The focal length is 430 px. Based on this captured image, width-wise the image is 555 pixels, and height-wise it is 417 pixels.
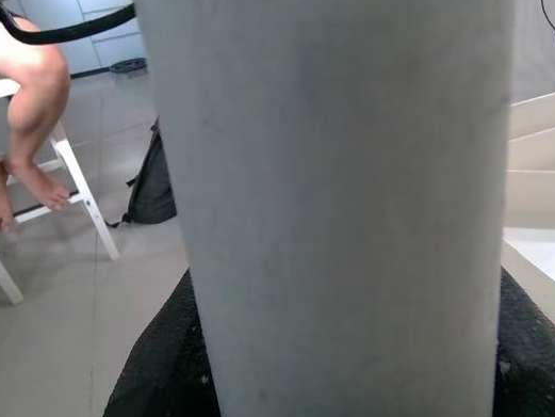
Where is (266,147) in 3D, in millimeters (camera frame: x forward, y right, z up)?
(50, -1, 7)

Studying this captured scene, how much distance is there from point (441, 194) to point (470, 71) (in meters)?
0.015

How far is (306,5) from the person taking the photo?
44 mm

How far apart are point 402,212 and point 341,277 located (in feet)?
0.036

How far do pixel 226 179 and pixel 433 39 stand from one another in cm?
2.9

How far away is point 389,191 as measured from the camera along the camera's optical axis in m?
0.050

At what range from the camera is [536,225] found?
0.294 m

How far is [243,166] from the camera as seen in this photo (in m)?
0.052

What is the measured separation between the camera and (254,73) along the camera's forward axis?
4.7 cm

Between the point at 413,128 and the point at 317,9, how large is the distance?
1.7 cm

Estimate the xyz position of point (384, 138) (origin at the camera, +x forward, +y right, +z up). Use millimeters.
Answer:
(48, 12, 8)

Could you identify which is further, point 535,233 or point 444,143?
point 535,233

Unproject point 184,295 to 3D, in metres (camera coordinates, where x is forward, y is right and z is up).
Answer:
(0.076, -0.016, -0.015)

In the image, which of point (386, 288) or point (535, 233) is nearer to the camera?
point (386, 288)

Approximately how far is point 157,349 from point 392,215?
0.040 m

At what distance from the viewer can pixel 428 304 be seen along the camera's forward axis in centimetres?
5.5

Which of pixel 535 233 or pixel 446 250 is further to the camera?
pixel 535 233

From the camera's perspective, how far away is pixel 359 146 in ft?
0.159

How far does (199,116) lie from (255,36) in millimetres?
12

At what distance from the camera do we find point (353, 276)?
54mm

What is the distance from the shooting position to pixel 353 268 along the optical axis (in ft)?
0.175
